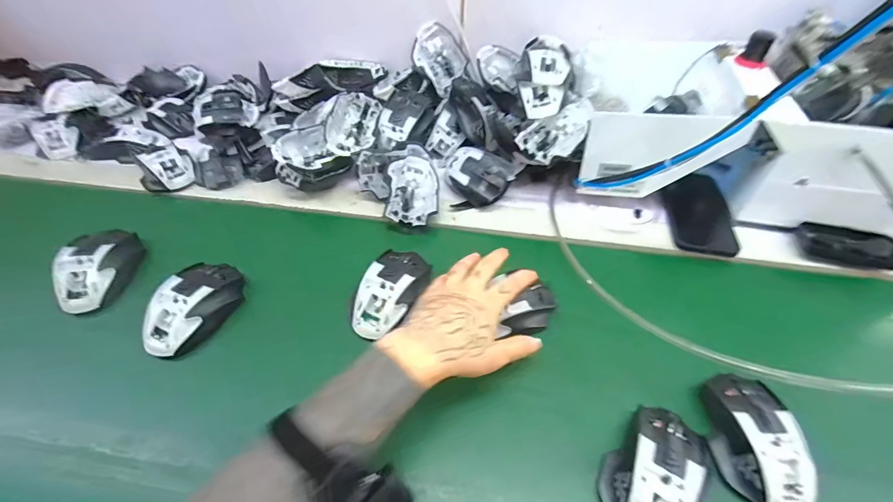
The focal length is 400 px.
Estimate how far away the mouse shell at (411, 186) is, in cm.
54.7
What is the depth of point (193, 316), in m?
0.420
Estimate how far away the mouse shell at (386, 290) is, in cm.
45.2
